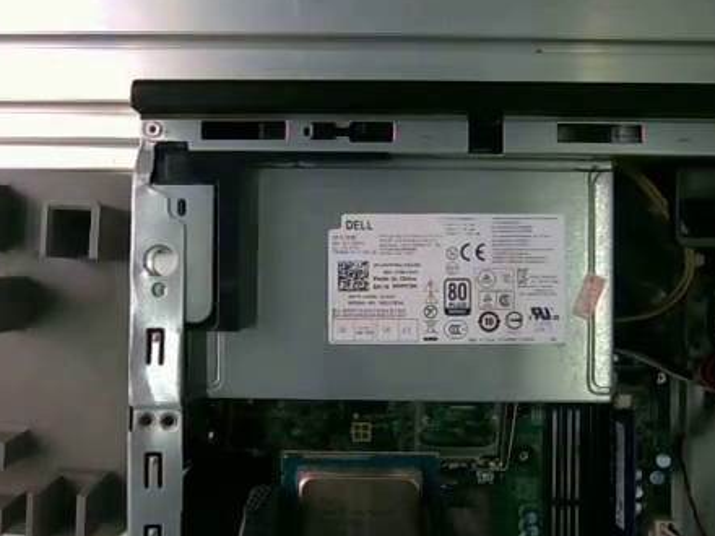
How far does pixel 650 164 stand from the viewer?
224 mm

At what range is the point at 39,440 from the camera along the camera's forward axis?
1.173 ft

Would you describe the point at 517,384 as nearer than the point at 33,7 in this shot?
Yes

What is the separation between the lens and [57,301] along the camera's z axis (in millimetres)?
358

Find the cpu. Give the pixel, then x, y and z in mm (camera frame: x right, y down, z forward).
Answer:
(359, 530), at (0, 61, 149)

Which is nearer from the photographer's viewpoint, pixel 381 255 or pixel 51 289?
pixel 381 255

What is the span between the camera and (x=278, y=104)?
197 millimetres

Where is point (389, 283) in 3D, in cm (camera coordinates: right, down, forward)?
(1.0, 0.5, 21.2)

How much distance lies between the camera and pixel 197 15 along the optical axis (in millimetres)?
368

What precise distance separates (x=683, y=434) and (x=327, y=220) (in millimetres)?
268

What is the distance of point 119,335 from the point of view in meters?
0.360

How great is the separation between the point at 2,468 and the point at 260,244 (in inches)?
9.09

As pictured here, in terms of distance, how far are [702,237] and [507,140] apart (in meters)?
0.076

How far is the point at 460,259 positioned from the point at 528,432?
0.181 metres

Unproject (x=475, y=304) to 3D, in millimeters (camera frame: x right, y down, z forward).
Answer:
(38, 12, 213)

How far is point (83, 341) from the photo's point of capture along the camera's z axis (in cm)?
35.9

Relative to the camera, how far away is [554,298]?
0.214 m

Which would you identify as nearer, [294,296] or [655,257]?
[294,296]
